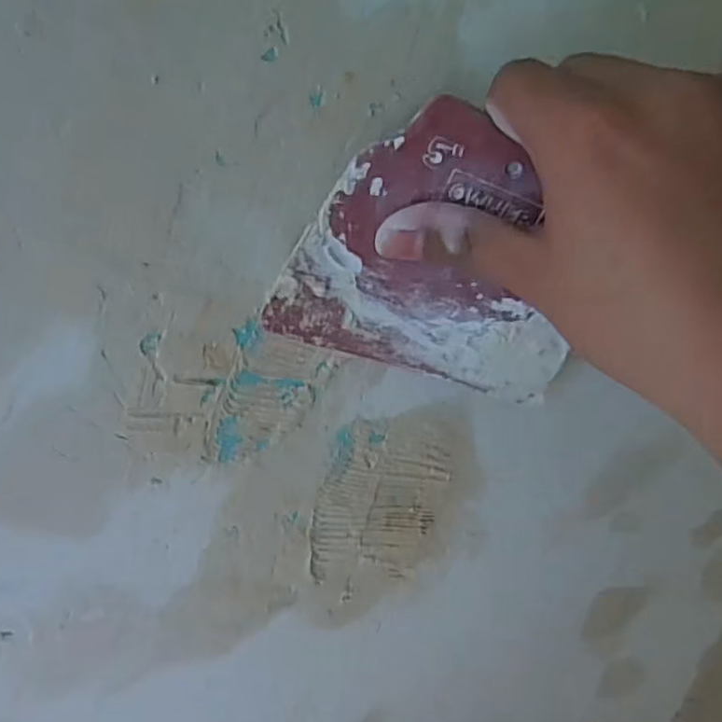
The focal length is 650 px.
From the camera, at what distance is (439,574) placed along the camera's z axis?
33.4cm

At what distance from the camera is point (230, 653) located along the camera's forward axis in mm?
299

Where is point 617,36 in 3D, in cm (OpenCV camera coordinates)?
(10.4, -13.1, 25.7)

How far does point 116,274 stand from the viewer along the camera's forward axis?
0.221 meters

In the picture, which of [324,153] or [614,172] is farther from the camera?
[324,153]

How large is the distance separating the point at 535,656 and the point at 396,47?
34.5 centimetres

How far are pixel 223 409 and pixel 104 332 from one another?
54mm

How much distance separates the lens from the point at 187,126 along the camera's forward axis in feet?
0.700

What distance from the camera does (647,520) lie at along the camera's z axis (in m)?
0.375

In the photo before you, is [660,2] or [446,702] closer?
[660,2]

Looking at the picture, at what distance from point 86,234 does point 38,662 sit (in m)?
0.173

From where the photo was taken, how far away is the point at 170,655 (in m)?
0.285

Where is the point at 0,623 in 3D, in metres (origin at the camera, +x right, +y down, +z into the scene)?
(-0.138, 0.100, 0.250)

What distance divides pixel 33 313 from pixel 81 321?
1.5 cm

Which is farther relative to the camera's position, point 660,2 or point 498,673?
point 498,673

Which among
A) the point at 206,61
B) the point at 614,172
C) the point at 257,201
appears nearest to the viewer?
the point at 614,172

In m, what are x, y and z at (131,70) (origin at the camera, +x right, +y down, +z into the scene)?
(-0.072, -0.091, 0.201)

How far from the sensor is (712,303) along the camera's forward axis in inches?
6.87

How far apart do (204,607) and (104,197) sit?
17.7cm

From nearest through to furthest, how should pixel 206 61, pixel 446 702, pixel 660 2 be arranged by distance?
pixel 206 61 < pixel 660 2 < pixel 446 702

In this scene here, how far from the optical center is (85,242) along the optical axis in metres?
0.214

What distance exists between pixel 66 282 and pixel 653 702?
0.482m

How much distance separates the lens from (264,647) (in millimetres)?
307
